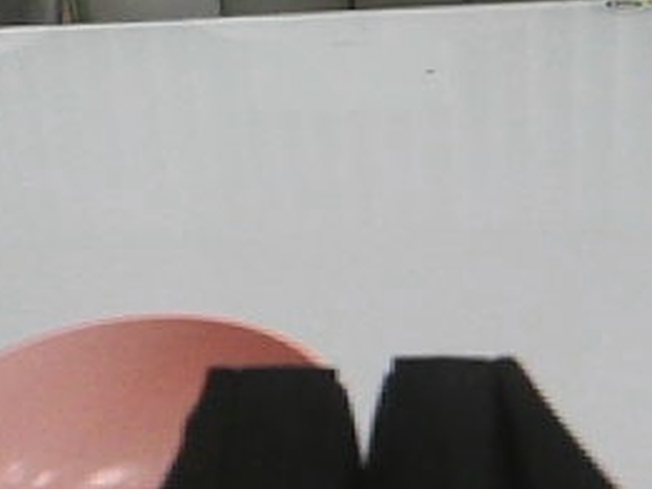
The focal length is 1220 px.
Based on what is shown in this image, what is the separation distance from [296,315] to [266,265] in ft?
0.156

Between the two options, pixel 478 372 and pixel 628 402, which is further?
pixel 628 402

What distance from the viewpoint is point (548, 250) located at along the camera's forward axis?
1.802ft

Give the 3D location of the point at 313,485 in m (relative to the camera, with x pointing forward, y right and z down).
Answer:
(0.094, -0.001, 0.018)

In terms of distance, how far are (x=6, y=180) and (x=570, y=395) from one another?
0.344 metres

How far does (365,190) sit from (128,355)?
0.231m

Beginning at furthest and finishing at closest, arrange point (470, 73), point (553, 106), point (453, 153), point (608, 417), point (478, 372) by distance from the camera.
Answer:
point (470, 73) → point (553, 106) → point (453, 153) → point (608, 417) → point (478, 372)

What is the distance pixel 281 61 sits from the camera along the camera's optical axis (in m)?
0.795

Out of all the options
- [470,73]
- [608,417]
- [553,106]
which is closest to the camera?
[608,417]

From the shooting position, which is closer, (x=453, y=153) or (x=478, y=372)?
(x=478, y=372)

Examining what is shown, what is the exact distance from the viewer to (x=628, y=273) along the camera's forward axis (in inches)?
20.75

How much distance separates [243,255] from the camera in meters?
0.566

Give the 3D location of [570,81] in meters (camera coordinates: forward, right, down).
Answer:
(0.727, 0.147, -0.098)

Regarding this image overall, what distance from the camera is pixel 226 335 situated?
409mm

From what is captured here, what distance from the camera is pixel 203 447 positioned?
100mm

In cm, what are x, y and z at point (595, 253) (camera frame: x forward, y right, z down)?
(54.4, 12.0, 0.4)

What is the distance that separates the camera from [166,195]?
0.627 meters

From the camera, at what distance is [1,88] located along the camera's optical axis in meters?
0.786

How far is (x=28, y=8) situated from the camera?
3.453ft

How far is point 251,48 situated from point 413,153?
0.695ft

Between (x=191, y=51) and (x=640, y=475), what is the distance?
499 mm

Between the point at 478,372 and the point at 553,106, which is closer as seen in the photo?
the point at 478,372

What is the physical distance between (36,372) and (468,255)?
8.68 inches
